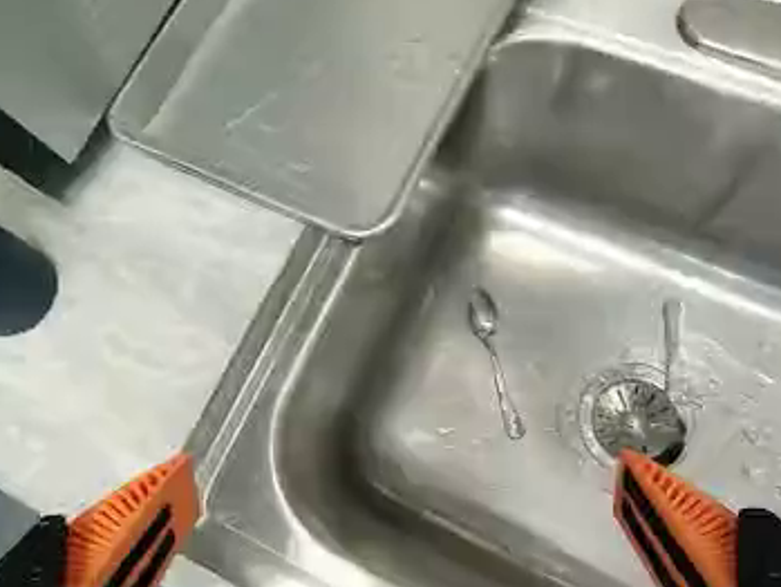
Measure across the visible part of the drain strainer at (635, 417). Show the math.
Actual span ≈ 10.1 cm
Endpoints: (581, 414), (684, 421)
Apparent span = sqrt((684 - 581)^2 + (421 - 414)^2) = 103 px
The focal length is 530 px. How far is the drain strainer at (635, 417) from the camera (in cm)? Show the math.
Distance from the camera = focal length * actual span / apparent span = 530 * 10.1 / 103 = 52.0 cm
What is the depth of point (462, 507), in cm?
52.8
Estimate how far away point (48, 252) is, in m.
0.402
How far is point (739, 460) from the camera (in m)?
0.518
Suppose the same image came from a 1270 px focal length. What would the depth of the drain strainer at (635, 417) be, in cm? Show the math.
Distance from the camera = focal length * actual span / apparent span = 1270 * 10.1 / 103 = 124.5 cm
